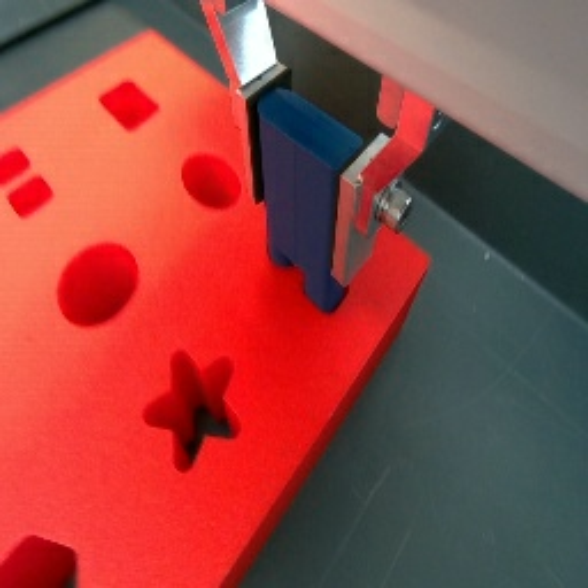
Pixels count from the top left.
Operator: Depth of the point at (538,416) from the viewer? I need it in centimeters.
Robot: Looks like 19.3 centimeters.
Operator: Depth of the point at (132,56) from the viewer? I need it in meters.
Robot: The camera is 0.239 meters from the point at (132,56).
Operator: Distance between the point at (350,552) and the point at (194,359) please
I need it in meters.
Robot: Estimated: 0.097 meters.
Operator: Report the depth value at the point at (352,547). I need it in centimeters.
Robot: Estimated at 16.4 centimeters.
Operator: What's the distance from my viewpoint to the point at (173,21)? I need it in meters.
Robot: 0.351 meters, roughly.
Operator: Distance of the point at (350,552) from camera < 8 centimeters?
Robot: No
